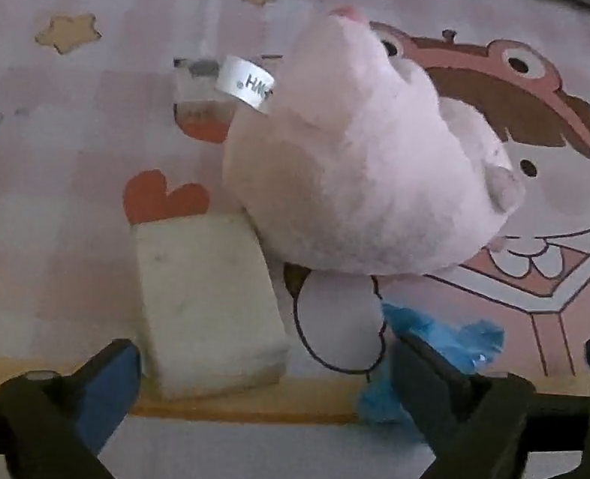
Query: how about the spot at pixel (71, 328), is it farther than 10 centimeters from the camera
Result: Yes.
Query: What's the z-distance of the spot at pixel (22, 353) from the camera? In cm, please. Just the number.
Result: 17.4
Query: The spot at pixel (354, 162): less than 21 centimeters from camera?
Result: Yes.
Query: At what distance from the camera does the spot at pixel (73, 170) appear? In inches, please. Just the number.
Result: 8.6
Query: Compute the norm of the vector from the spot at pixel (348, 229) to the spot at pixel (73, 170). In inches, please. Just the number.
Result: 4.8
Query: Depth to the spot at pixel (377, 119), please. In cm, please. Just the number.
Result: 15.9
